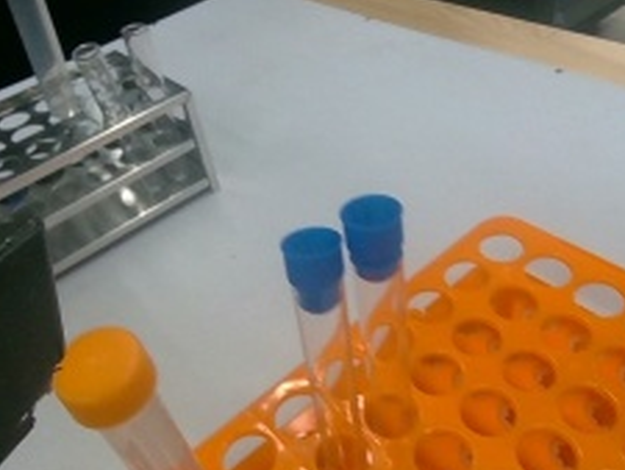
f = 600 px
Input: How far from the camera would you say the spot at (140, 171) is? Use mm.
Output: approx. 357mm
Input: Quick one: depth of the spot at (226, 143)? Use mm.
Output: approx. 441mm
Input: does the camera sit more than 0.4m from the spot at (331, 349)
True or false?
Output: false
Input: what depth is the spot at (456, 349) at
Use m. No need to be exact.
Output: approx. 0.22m
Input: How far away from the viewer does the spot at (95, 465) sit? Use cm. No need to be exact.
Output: approx. 26cm
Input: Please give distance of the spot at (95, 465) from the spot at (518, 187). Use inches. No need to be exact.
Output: approx. 11in
